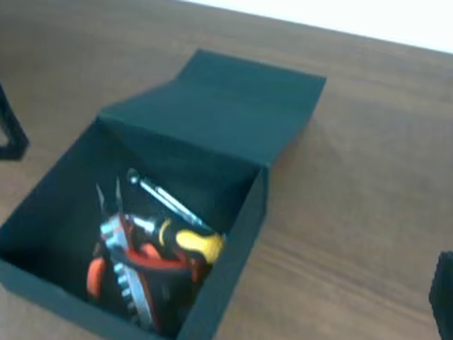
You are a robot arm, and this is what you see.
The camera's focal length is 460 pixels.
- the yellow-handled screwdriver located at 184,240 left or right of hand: left
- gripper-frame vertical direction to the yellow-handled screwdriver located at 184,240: down
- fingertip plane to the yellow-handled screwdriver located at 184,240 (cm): 26
